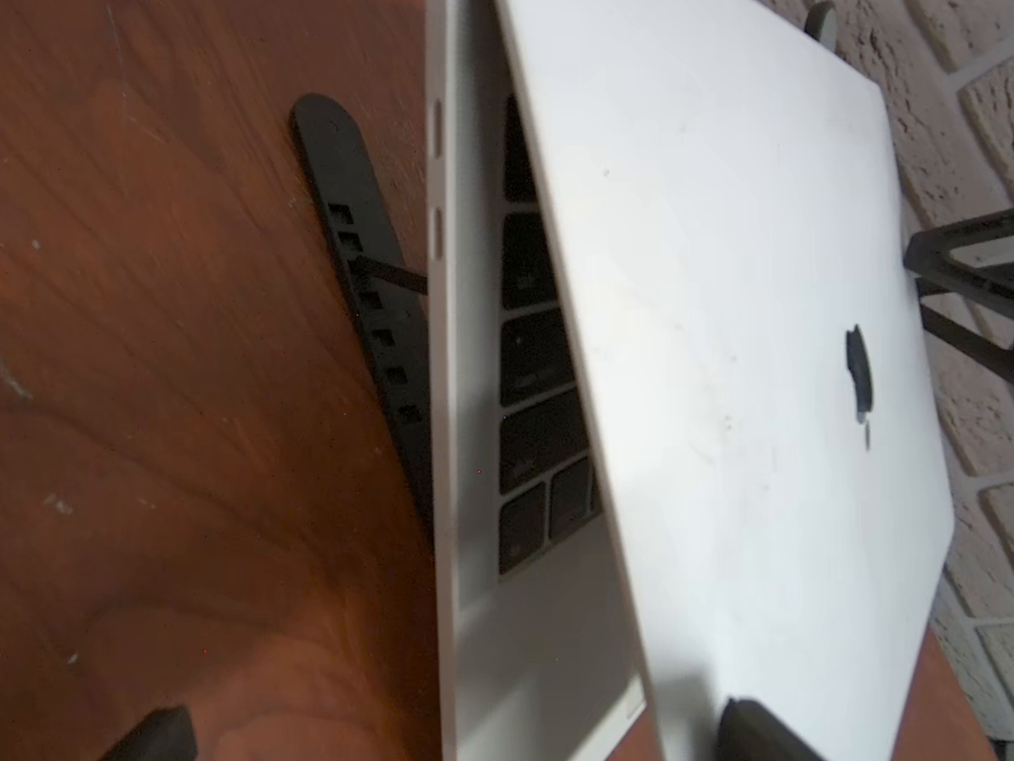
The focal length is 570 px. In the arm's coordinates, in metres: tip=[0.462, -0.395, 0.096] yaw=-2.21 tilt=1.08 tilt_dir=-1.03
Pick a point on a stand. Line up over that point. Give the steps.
Stand: at (361, 253)
Where the gripper would land: (293, 721)
Gap right in the image ≈ 0.002 m
Gap up in the image ≈ 0.141 m
Image right, in the arm's axes = (cos(yaw), sin(yaw)) = (cos(-2.21), sin(-2.21)) = (-0.597, -0.803)
Image up, in the arm's axes = (-sin(yaw), cos(yaw)) = (0.803, -0.597)
Move = gap right × image right + gap up × image up = 0.002 × (-0.597, -0.803) + 0.141 × (0.803, -0.597) = (0.112, -0.086) m
Goal = tip + move = (0.462, -0.395) + (0.112, -0.086) = (0.574, -0.481) m
Length of the move = √(0.112² + (-0.086)²) = 0.141 m
Lined up before moving (within 0.02 m)? 0.141 ≥ 0.02, so no
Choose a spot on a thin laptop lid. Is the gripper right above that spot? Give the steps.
Thin laptop lid: at (714, 317)
Where the gripper would land: (293, 721)
Gap right in the image ≈ 0.033 m
Gap up in the image ≈ 0.067 m
Image right, in the arm's axes = (cos(yaw), sin(yaw)) = (cos(-2.21), sin(-2.21)) = (-0.597, -0.803)
Image up, in the arm's axes = (-sin(yaw), cos(yaw)) = (0.803, -0.597)
Move = gap right × image right + gap up × image up = 0.033 × (-0.597, -0.803) + 0.067 × (0.803, -0.597) = (0.034, -0.066) m
Goal = tip + move = (0.462, -0.395) + (0.034, -0.066) = (0.496, -0.461) m
Length of the move = √(0.034² + (-0.066)²) = 0.074 m
Lined up (within 0.02 m)? 0.074 ≥ 0.02, so no
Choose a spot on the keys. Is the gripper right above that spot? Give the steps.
Keys: at (537, 368)
Where the gripper would land: (293, 721)
Gap right in the image ≈ 0.012 m
Gap up in the image ≈ 0.063 m
Image right, in the arm's axes = (cos(yaw), sin(yaw)) = (cos(-2.21), sin(-2.21)) = (-0.597, -0.803)
Image up, in the arm's axes = (-sin(yaw), cos(yaw)) = (0.803, -0.597)
Move = gap right × image right + gap up × image up = 0.012 × (-0.597, -0.803) + 0.063 × (0.803, -0.597) = (0.043, -0.047) m
Goal = tip + move = (0.462, -0.395) + (0.043, -0.047) = (0.505, -0.442) m
Length of the move = √(0.043² + (-0.047)²) = 0.064 m
Lined up (within 0.02 m)? 0.064 ≥ 0.02, so no
